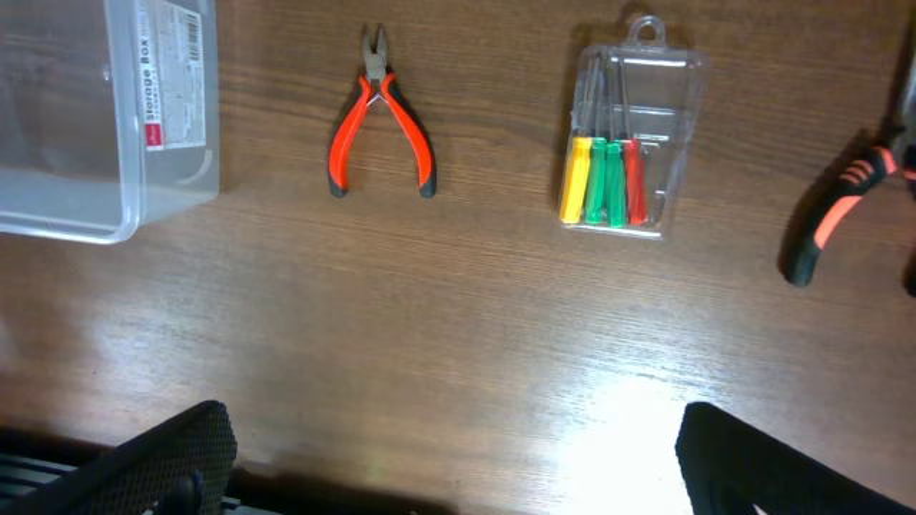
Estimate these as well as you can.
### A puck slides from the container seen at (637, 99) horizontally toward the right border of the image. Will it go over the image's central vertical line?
No.

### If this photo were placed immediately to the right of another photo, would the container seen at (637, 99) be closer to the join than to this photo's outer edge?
No.

